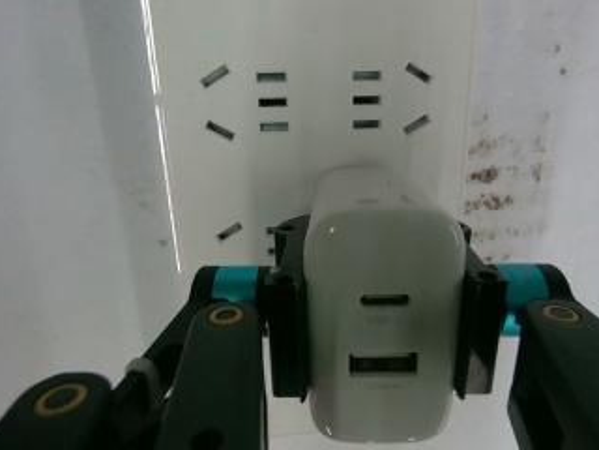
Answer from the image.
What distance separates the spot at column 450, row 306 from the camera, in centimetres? 7.5 cm
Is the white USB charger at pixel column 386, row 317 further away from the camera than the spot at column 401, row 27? no
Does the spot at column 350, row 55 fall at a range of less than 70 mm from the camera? no
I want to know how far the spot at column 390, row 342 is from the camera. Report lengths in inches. 3.0 in
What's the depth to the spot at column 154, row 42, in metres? 0.103 m
